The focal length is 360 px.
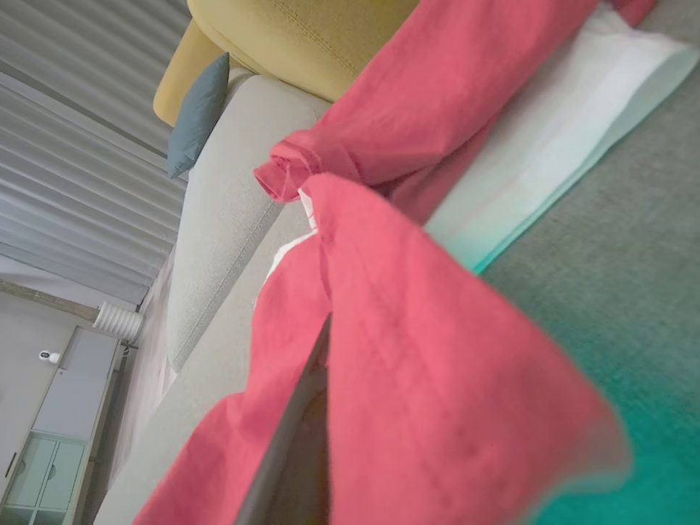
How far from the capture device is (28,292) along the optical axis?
293.3 centimetres

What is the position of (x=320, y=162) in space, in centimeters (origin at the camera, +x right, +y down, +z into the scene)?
(-1.2, -4.2, 15.5)

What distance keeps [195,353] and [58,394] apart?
8.589ft

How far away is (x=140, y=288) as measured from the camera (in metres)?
3.87

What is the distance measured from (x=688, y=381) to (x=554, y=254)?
50 mm

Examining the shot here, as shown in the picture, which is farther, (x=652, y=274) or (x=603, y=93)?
(x=603, y=93)

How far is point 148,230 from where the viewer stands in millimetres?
3636

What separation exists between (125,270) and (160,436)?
4012 mm

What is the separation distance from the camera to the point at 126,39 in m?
2.94

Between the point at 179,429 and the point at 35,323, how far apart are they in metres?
3.62

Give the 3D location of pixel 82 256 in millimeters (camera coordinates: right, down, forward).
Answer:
(-2668, -64, 3532)

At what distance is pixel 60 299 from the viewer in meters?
3.05

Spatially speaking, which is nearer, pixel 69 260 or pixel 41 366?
pixel 41 366

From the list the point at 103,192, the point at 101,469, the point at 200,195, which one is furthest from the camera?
the point at 103,192

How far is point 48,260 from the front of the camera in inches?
135.53

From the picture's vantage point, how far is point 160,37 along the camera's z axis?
9.870ft

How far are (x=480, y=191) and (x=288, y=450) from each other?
120 mm

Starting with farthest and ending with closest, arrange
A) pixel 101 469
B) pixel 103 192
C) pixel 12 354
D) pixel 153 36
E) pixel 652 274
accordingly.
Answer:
pixel 103 192 → pixel 153 36 → pixel 12 354 → pixel 101 469 → pixel 652 274

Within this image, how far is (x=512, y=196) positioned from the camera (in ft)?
0.44

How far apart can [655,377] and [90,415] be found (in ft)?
9.68

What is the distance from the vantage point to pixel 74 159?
3161 millimetres

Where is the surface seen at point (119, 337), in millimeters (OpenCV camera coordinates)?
(-1936, 632, 2938)
